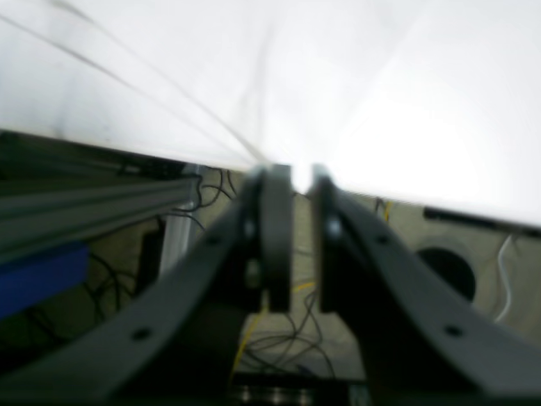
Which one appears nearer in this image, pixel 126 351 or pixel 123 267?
pixel 126 351

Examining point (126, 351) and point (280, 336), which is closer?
point (126, 351)

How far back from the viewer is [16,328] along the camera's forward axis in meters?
0.990

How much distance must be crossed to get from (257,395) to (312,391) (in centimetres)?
14.7

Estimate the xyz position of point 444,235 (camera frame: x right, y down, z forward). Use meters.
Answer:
(0.468, 0.087, 0.907)

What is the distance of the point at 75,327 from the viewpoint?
3.225ft

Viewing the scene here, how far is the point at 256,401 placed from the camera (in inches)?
36.42

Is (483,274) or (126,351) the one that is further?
(483,274)

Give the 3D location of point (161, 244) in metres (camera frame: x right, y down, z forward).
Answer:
(-0.274, 0.106, 0.922)

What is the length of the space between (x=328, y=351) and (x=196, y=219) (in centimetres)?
50.8

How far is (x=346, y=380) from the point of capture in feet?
3.158

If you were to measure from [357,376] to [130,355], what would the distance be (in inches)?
41.47

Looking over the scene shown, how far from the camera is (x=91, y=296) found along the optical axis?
0.972 m

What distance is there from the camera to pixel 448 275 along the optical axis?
0.907 metres

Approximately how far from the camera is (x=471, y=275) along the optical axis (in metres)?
0.903

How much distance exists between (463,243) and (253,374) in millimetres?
672

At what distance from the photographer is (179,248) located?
0.916 meters
